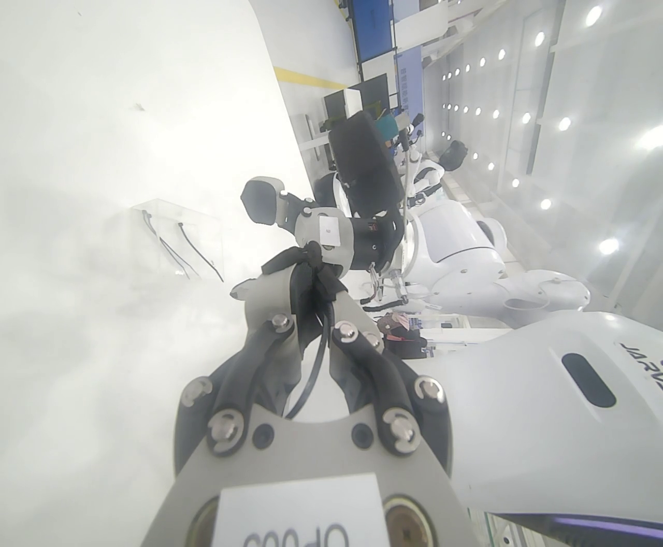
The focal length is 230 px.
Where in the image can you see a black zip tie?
(320, 348)

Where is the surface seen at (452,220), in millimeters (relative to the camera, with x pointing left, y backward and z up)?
(-146, -252, 56)

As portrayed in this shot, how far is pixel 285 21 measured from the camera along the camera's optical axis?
2373 millimetres

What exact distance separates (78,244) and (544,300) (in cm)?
69.6

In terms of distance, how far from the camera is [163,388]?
270mm

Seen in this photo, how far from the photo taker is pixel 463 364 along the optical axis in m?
0.390

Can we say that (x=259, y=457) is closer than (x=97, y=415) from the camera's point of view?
Yes

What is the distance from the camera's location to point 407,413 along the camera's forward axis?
6.4 centimetres

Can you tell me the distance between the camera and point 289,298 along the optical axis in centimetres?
10.7

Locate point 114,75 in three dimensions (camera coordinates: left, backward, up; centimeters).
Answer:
(22.7, -25.6, 21.7)

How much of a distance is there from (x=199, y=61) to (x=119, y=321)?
16.30 inches

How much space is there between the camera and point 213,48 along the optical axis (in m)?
0.404

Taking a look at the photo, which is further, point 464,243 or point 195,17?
point 195,17

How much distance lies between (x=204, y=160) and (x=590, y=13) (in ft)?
19.545

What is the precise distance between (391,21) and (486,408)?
20.598ft

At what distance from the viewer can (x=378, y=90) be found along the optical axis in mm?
2772

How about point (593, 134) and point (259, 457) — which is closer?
point (259, 457)

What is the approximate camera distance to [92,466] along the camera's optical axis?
20.6 cm
